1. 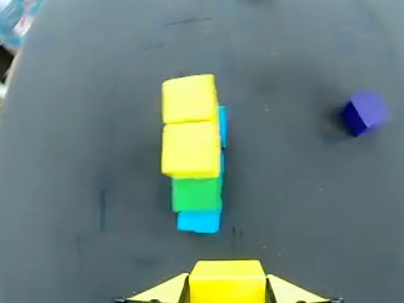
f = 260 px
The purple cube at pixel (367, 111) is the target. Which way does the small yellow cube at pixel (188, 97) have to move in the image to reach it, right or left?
right
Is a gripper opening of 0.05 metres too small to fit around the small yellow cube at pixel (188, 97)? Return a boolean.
false
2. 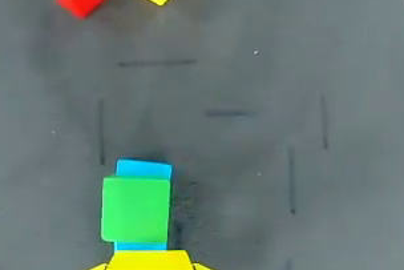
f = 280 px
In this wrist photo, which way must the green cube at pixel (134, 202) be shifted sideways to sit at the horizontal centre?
right
